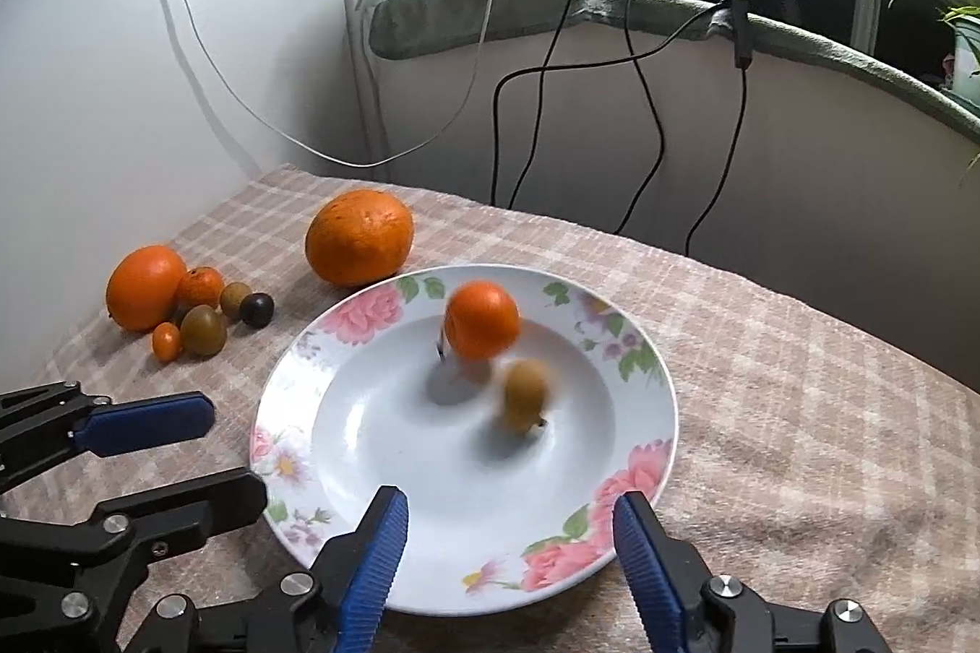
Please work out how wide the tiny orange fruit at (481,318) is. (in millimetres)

35

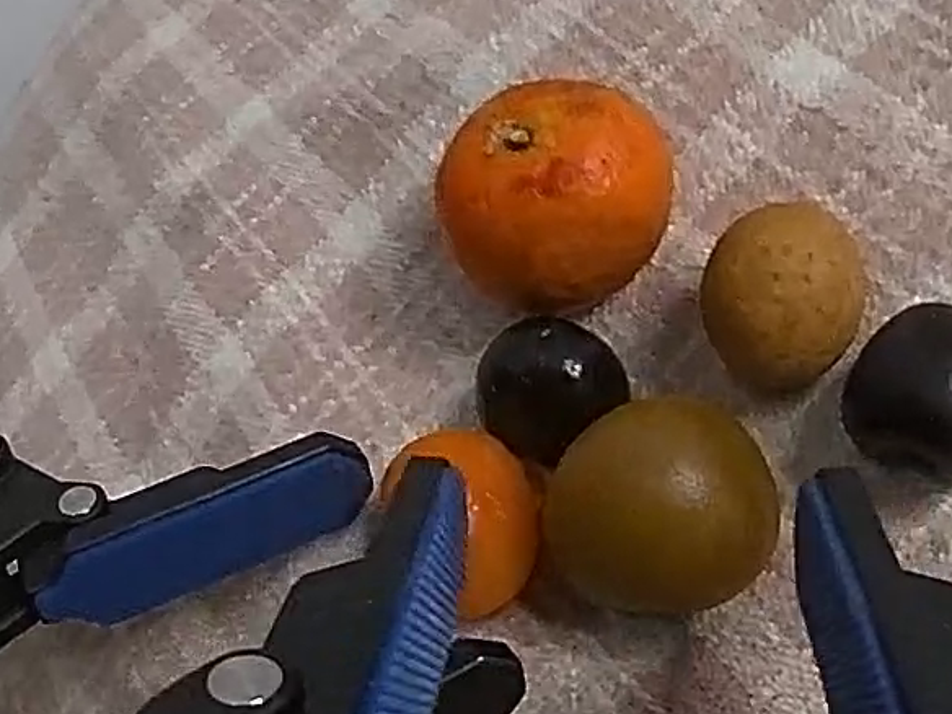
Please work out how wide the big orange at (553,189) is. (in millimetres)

37

